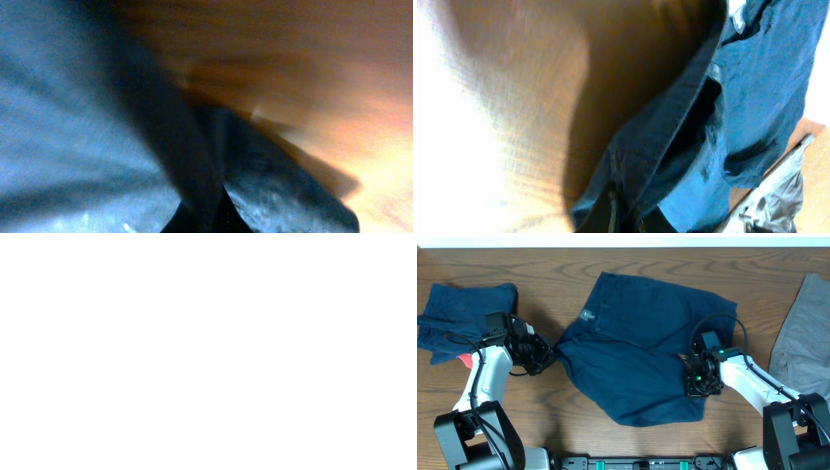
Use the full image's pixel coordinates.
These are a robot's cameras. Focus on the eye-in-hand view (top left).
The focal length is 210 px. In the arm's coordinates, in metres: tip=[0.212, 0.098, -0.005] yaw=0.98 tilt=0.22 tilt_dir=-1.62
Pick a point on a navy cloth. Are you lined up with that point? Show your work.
Navy cloth: pixel (206, 194)
Spot straight below the gripper: (208, 175)
Offset right in the image ≈ 0.003 m
Offset up in the image ≈ 0.014 m, after correcting for the viewing angle (in raw pixels, the point is below the landing spot)
Image right, in the arm's axes = (cos(yaw), sin(yaw)) = (cos(0.98), sin(0.98)) = (0.557, 0.830)
Image up, in the arm's axes = (-sin(yaw), cos(yaw)) = (-0.830, 0.557)
Move = offset right × image right + offset up × image up = 0.003 × (0.557, 0.830) + 0.014 × (-0.830, 0.557) = (-0.010, 0.010) m
Target = tip + move = (0.212, 0.098) + (-0.010, 0.010) = (0.202, 0.108) m
Distance to move = √((-0.010)² + 0.010²) = 0.014 m
Lined up (within 0.02 m)? 0.014 < 0.02, so yes
